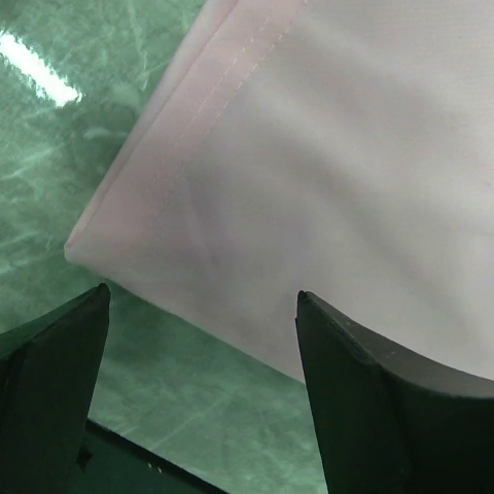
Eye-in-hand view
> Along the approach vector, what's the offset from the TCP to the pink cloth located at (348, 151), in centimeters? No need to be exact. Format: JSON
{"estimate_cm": 4}
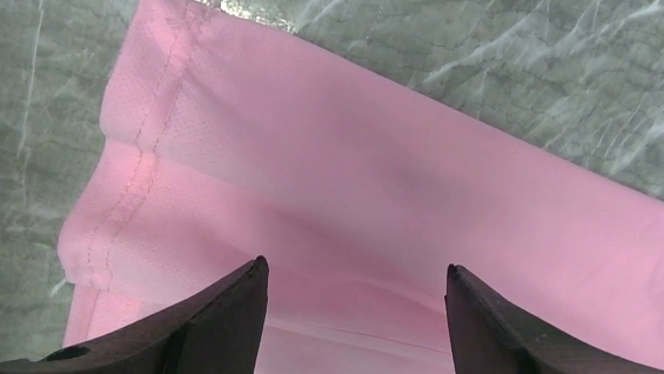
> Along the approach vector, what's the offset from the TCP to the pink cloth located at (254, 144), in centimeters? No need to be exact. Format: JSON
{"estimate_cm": 6}
